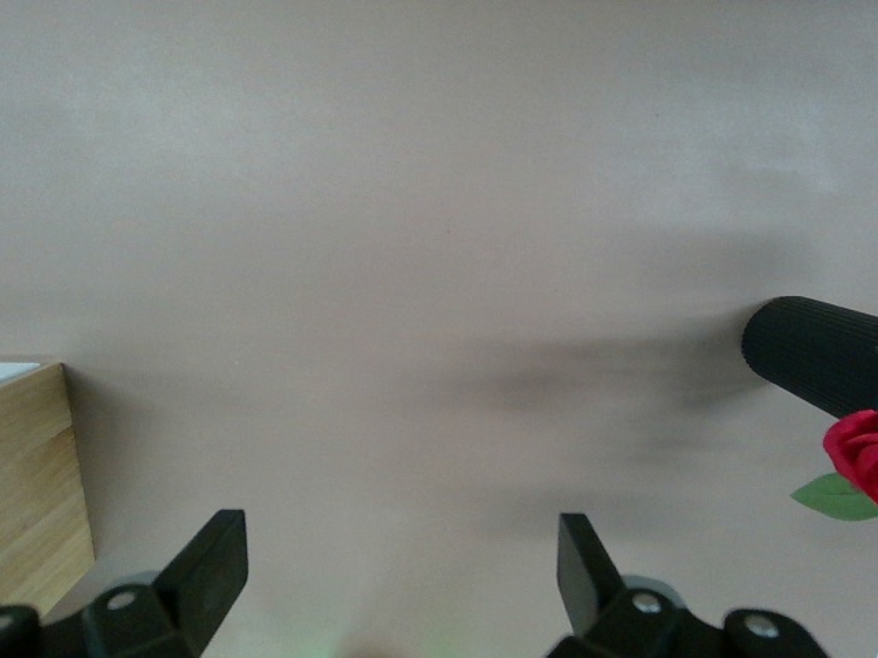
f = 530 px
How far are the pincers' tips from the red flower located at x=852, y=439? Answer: 21.6 cm
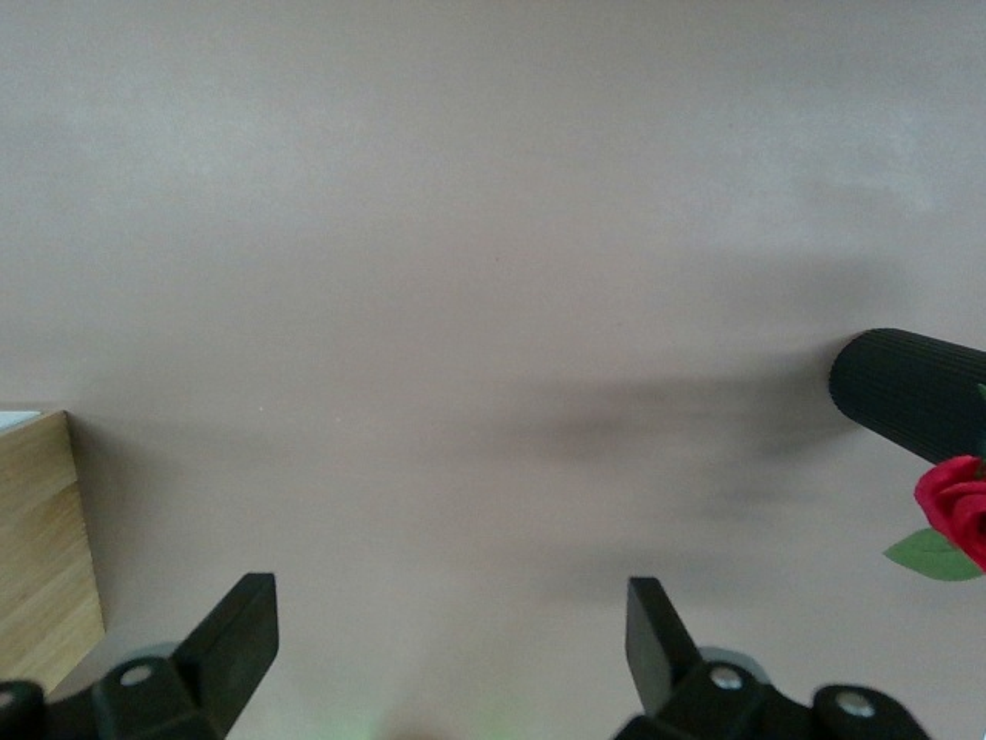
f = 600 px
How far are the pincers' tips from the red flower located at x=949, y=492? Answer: 21.0 cm
